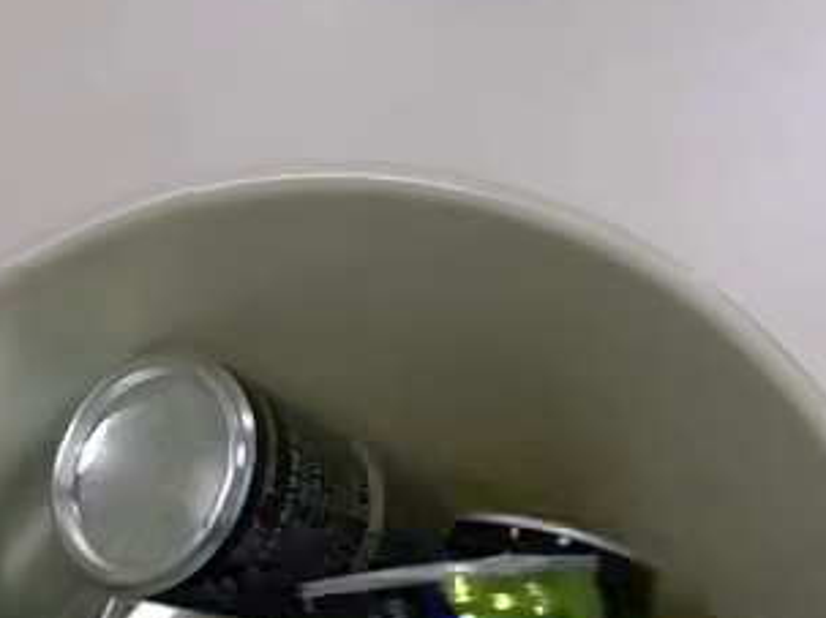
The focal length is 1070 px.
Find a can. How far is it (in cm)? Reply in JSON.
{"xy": [173, 480], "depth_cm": 21.6}
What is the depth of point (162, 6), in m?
0.50
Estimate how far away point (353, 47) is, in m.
0.50
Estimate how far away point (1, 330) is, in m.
0.20
